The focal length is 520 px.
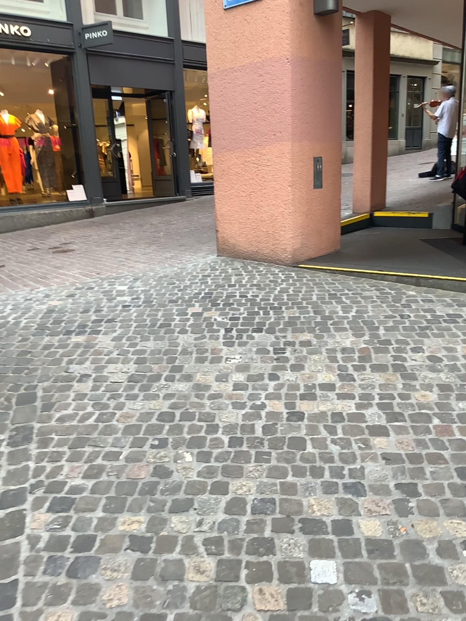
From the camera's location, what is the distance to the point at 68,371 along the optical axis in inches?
127

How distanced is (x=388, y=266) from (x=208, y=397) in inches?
105

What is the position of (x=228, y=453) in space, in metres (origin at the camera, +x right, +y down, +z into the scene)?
(-0.02, 0.68, 2.36)

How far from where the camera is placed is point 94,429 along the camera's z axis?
8.58 feet

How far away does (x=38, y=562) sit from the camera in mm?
1857

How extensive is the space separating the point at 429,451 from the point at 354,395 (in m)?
0.57

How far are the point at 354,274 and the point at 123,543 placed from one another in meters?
3.41

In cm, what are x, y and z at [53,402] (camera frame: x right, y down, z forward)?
(-100, 55, 289)

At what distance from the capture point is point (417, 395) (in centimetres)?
273

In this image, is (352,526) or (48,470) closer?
(352,526)

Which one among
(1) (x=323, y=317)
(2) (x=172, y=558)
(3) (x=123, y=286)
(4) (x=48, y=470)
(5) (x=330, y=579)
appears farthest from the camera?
(3) (x=123, y=286)

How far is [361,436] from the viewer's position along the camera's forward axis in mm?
2420

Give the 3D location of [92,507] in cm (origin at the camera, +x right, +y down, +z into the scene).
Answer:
(-56, 82, 209)

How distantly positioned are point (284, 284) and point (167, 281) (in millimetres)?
1116

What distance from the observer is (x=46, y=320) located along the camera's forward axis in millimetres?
4070

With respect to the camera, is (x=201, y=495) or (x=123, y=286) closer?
(x=201, y=495)

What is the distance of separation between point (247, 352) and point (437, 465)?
1422 mm

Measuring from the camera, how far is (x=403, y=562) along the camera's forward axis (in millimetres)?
1746

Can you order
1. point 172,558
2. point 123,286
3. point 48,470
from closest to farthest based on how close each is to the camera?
1. point 172,558
2. point 48,470
3. point 123,286

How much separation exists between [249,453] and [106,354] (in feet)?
4.72

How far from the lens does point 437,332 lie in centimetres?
342

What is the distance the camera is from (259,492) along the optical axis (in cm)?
211

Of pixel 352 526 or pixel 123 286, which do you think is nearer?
pixel 352 526
